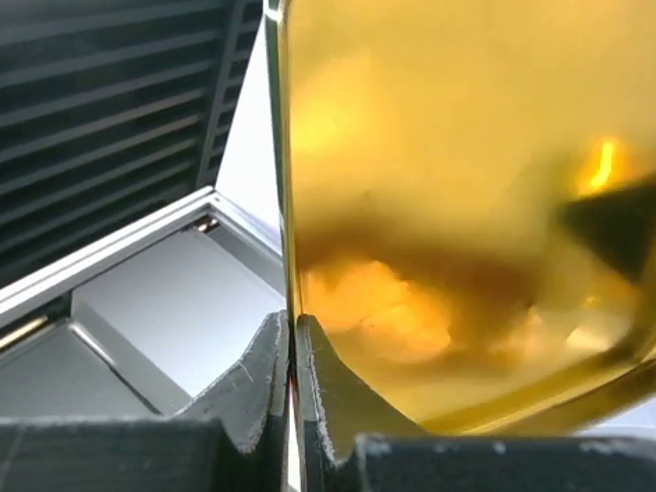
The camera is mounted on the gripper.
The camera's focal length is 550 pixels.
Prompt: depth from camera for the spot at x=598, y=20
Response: 0.163 metres

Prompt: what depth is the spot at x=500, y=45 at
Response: 0.154 metres

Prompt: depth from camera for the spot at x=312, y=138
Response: 0.142 metres

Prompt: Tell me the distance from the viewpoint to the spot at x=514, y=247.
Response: 0.182 metres

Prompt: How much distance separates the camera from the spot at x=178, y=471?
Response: 0.031 metres

